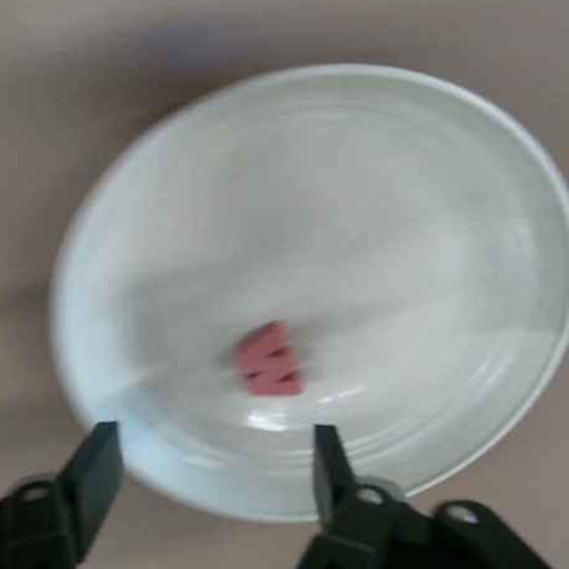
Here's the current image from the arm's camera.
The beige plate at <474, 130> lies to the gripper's right.
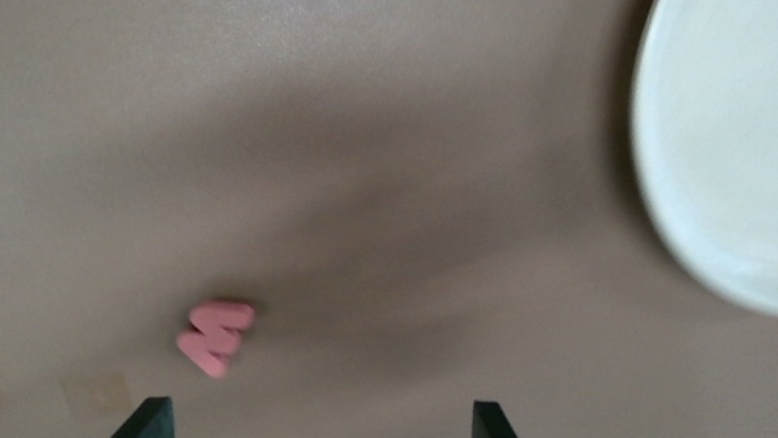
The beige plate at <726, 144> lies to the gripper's right.
